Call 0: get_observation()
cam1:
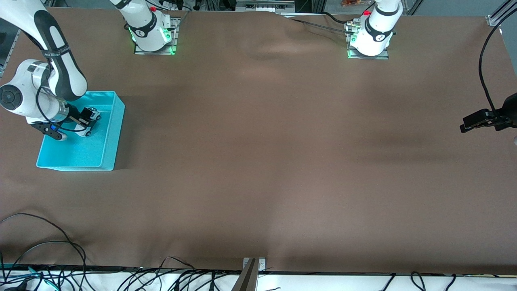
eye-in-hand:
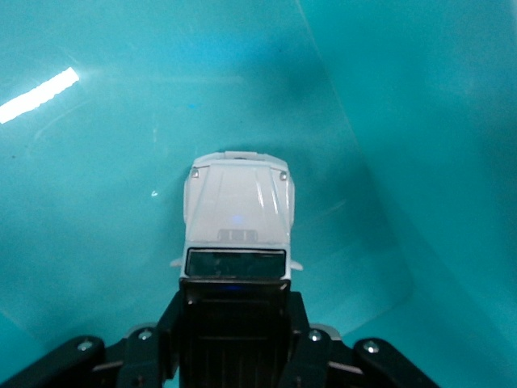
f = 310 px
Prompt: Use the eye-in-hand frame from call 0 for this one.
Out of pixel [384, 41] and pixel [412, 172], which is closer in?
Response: pixel [384, 41]

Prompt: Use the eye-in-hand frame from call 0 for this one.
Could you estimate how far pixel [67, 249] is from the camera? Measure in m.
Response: 0.171m

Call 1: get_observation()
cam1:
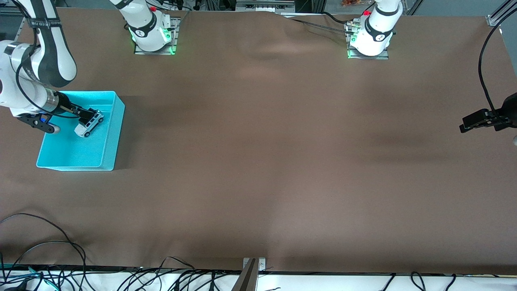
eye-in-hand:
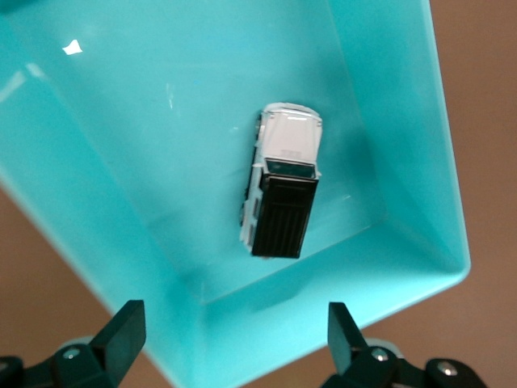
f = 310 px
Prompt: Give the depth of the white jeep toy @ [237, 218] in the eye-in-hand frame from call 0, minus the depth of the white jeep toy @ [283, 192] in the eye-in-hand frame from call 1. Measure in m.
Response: -0.103m

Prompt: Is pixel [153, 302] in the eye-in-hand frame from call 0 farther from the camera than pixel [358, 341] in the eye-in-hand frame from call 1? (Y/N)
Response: Y

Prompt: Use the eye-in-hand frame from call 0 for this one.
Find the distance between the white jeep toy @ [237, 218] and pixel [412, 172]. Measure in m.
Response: 0.089m

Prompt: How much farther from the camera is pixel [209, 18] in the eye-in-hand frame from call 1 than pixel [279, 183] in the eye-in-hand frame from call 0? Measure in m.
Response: 0.093m

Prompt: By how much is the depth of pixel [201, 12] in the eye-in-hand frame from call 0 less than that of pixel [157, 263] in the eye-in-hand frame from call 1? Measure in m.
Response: 0.132m

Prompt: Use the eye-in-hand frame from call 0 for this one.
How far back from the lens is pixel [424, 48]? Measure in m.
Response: 0.108m

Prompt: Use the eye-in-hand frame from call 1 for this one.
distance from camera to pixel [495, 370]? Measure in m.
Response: 0.459m

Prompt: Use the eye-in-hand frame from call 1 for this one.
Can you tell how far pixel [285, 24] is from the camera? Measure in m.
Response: 0.246m

